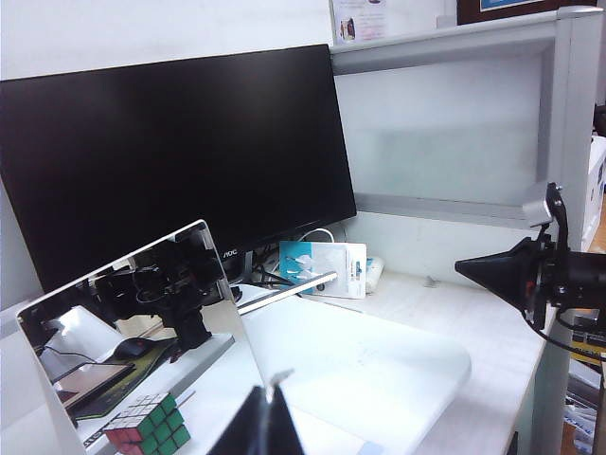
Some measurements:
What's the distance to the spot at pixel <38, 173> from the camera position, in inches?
Looks like 22.3 in.
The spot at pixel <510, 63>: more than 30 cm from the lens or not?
Yes.
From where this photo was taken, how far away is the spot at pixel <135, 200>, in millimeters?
Maybe 633 mm.
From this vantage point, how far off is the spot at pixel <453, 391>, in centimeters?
It's roughly 49.4 cm from the lens.
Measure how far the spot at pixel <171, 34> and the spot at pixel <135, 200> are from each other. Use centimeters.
31.2 cm
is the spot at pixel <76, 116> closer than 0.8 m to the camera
Yes.
